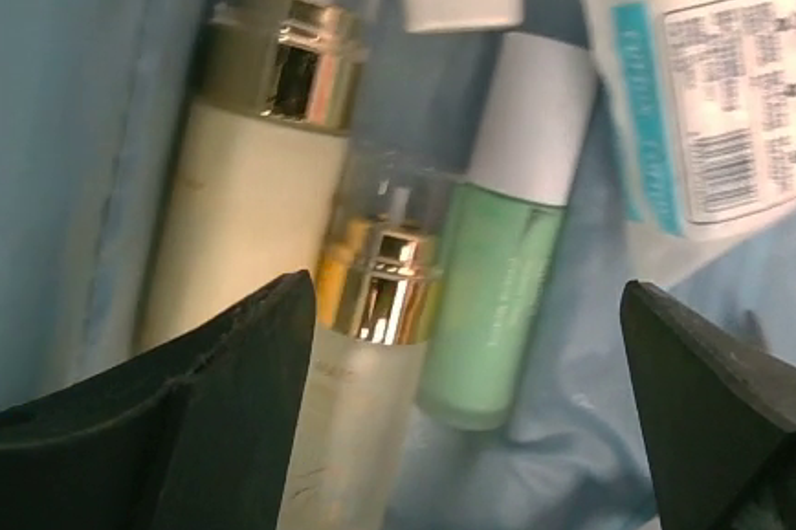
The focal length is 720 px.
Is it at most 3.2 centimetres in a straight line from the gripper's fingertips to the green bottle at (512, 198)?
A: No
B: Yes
A
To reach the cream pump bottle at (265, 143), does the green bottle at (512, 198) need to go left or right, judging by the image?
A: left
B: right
A
